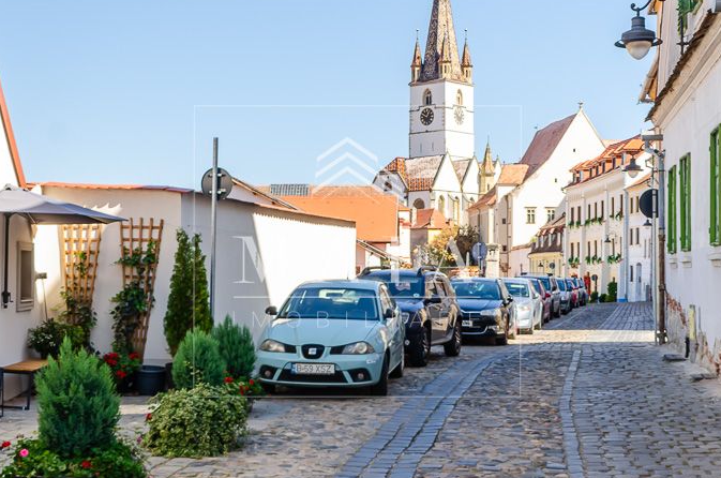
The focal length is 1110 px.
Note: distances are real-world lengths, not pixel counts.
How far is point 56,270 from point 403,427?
587cm

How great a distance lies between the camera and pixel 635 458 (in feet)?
30.5

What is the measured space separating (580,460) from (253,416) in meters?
4.55

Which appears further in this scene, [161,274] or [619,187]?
[619,187]

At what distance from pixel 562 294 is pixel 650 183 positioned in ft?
41.8

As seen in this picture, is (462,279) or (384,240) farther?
(384,240)

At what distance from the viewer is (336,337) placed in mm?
15056

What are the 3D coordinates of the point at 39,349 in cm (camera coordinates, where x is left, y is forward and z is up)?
(415, 1431, -143)

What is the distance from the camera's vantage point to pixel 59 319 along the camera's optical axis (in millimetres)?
14819

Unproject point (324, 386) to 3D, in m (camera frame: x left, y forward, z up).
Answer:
(0.50, 15.10, -2.01)

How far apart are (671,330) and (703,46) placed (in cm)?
848

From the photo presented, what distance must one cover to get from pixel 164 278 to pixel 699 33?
26.4 ft

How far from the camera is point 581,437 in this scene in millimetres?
10597

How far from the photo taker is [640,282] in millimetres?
66158

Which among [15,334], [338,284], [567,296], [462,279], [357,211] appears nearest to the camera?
[15,334]

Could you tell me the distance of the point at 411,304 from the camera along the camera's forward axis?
20726 millimetres

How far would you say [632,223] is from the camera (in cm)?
6720

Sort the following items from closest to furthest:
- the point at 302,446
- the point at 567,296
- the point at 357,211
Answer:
1. the point at 302,446
2. the point at 567,296
3. the point at 357,211

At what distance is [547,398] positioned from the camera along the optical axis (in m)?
14.3

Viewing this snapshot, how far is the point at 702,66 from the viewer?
1650cm

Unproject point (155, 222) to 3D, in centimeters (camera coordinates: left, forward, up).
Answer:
(282, 1531, 23)

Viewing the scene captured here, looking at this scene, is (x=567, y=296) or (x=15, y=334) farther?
(x=567, y=296)

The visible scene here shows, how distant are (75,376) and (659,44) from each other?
61.1 feet
